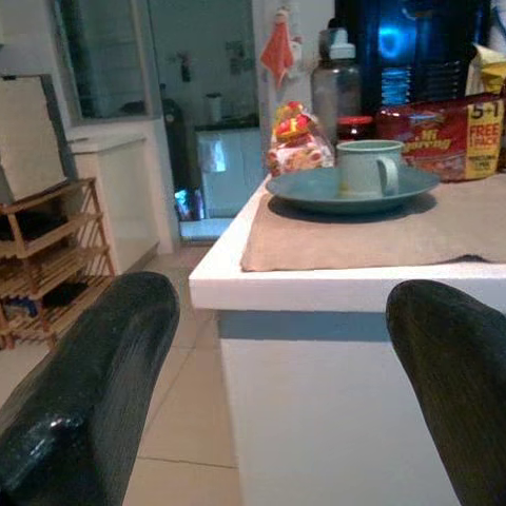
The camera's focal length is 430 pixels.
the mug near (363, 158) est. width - 6.9 cm.
